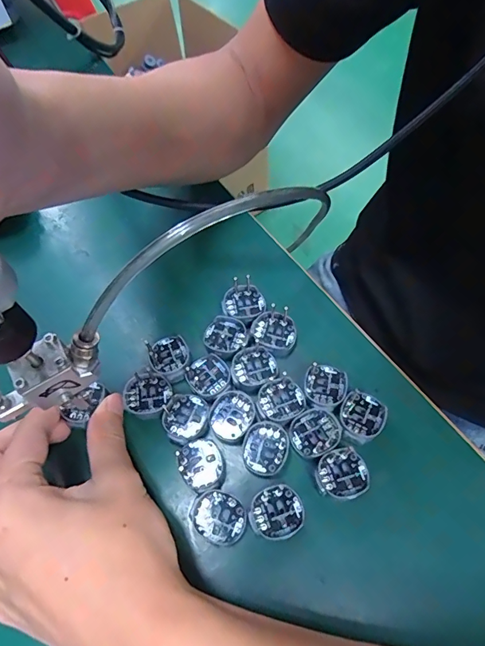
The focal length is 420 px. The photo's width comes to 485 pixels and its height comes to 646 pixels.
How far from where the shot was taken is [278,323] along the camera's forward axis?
27.1 centimetres

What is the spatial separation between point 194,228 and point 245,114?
15.4 centimetres

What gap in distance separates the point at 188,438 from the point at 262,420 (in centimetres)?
4.3

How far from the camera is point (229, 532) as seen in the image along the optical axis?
8.52 inches

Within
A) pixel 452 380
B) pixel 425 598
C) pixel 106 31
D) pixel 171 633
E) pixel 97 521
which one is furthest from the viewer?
pixel 106 31

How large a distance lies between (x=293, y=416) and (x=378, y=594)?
0.095 m

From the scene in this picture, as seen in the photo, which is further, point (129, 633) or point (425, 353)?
point (425, 353)

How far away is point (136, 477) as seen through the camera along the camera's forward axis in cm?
21.0

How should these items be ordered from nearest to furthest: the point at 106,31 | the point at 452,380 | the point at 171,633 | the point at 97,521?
the point at 171,633, the point at 97,521, the point at 452,380, the point at 106,31

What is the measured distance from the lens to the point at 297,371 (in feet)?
0.885

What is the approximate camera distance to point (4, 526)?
17.2cm

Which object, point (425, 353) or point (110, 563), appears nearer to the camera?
point (110, 563)

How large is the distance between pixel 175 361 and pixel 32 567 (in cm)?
12.6

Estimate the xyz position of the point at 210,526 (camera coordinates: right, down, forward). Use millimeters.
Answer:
(-17, 105, 219)

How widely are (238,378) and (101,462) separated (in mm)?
88

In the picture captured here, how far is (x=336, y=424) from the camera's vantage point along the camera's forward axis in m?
0.240

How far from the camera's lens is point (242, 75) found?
0.292 m

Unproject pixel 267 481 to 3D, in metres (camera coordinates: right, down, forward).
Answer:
(0.013, 0.085, 0.228)

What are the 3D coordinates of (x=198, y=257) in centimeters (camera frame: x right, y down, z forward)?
(-3.2, -4.8, 30.8)

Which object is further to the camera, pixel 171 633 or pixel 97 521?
pixel 97 521

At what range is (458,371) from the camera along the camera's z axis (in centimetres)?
37.5

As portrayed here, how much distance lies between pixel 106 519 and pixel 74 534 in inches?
0.53

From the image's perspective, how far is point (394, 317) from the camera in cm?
42.9
